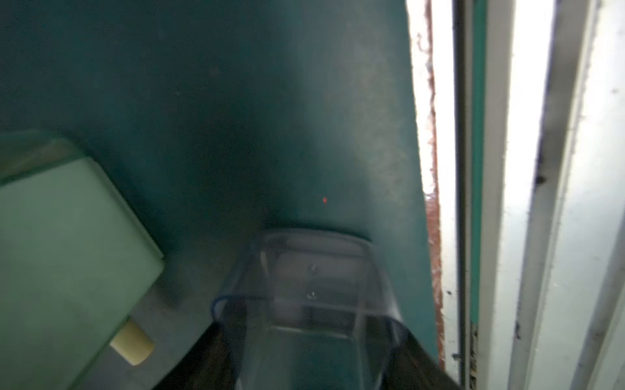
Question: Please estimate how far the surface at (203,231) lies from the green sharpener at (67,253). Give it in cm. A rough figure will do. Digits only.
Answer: 4

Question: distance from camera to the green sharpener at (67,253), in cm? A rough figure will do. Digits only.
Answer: 7

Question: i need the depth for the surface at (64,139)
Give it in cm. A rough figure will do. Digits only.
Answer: 8

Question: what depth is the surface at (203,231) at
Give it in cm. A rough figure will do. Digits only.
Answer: 9

